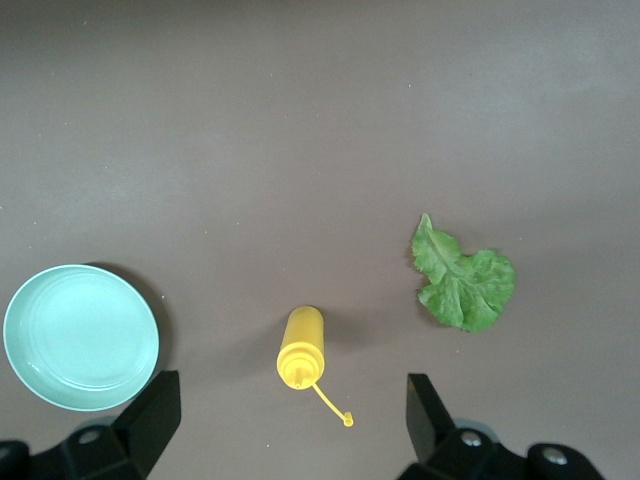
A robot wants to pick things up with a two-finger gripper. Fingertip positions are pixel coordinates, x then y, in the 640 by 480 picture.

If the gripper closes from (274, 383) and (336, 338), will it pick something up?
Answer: Yes

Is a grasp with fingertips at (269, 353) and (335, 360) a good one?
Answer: Yes

